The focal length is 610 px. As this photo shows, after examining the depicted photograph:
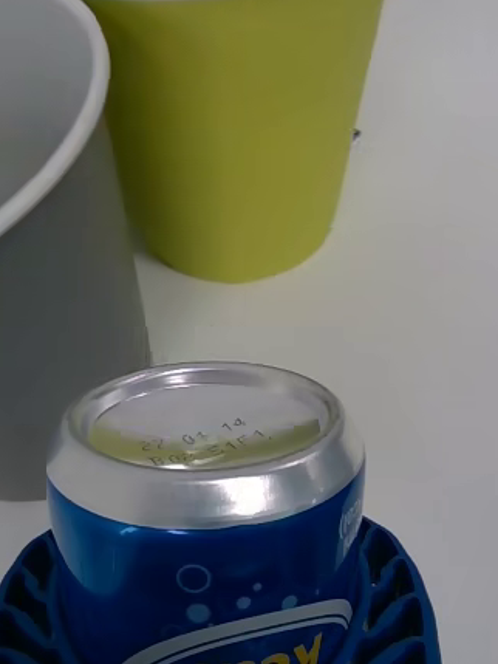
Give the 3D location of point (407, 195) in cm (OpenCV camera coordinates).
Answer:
(13.1, -11.3, 51.1)

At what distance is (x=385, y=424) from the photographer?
39.1cm

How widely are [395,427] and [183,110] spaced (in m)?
0.229

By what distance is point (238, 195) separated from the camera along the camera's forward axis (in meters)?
0.377

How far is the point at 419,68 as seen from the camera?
2.015 ft

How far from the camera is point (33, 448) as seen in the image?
0.999 feet

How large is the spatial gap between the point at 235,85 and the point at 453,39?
442 mm

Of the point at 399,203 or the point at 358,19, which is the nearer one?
the point at 358,19

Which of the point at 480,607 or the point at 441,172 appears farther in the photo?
the point at 441,172

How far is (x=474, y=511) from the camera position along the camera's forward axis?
1.163 feet

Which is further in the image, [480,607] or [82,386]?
[480,607]

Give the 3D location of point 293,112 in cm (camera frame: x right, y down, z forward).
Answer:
(2.4, -11.9, 33.0)

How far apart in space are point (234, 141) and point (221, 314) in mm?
148

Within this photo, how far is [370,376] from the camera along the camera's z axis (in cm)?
41.3

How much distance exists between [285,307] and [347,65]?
0.176m

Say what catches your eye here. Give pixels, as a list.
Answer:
- can (200, 527)

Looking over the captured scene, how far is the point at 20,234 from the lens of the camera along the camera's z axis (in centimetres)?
19.7

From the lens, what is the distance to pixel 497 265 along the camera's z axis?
1.511 feet
